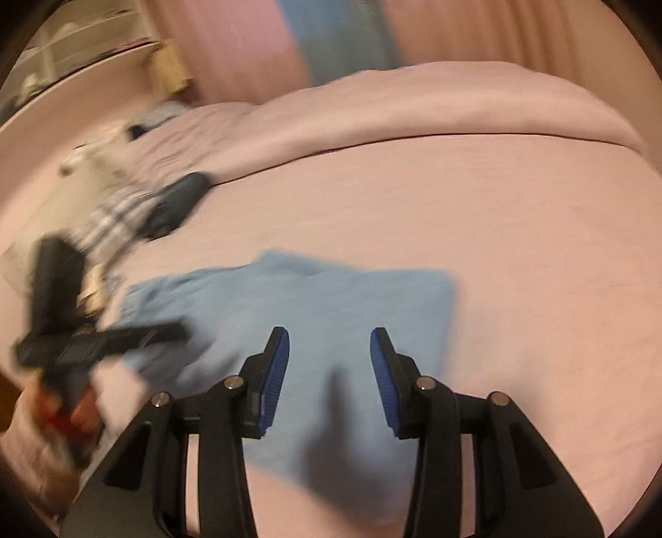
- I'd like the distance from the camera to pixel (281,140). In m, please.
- approx. 0.529 m
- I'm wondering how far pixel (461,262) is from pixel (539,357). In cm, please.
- approx. 11.7 cm
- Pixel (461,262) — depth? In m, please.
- approx. 0.220 m
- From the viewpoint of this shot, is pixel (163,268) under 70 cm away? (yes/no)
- yes
